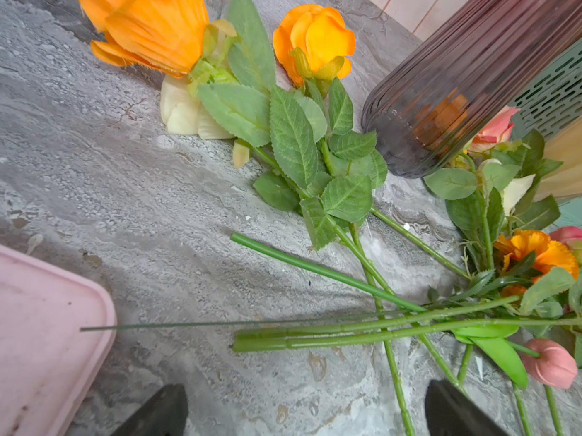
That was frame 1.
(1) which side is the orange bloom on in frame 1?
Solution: right
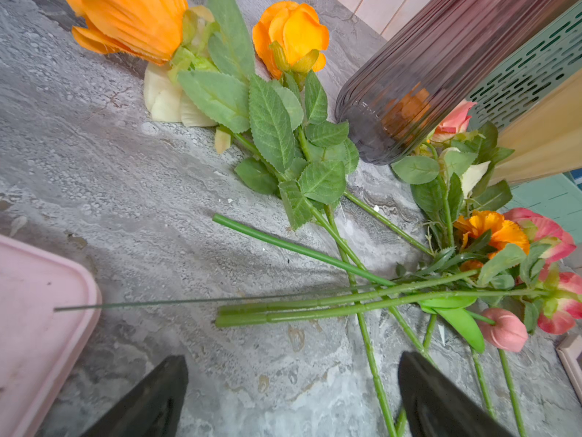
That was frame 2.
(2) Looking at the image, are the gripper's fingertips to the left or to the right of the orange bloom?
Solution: right
